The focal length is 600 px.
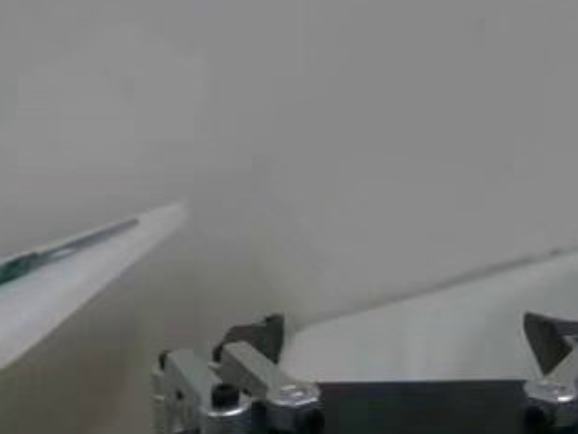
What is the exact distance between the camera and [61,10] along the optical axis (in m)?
0.688

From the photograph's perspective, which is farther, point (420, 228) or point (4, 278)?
point (420, 228)

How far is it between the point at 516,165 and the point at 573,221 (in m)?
0.103

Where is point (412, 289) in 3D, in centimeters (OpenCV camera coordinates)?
(15.9, 9.1, 75.3)

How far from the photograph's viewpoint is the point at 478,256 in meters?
0.726

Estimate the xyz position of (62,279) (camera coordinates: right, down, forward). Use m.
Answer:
(-0.179, 0.050, 0.515)

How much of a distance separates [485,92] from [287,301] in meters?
0.358

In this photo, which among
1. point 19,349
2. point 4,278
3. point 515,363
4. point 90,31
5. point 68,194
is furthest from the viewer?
point 68,194

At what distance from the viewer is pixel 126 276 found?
0.798 m

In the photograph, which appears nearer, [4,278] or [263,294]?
[4,278]

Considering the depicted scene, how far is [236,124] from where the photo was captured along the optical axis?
27.83 inches

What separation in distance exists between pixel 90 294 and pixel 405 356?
318 millimetres

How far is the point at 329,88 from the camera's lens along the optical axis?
679 millimetres

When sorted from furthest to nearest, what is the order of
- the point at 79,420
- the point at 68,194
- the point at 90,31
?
1. the point at 79,420
2. the point at 68,194
3. the point at 90,31

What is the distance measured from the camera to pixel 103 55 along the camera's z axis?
2.293 ft

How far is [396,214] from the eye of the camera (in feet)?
2.367

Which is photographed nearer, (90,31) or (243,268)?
(90,31)

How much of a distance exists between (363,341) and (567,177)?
1.016 ft

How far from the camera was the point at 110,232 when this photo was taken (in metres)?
0.665

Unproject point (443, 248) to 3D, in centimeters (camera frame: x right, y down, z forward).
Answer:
(19.3, 3.9, 72.9)

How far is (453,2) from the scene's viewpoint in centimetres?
62.9

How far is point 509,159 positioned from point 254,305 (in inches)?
14.49

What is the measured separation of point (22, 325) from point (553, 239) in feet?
1.888
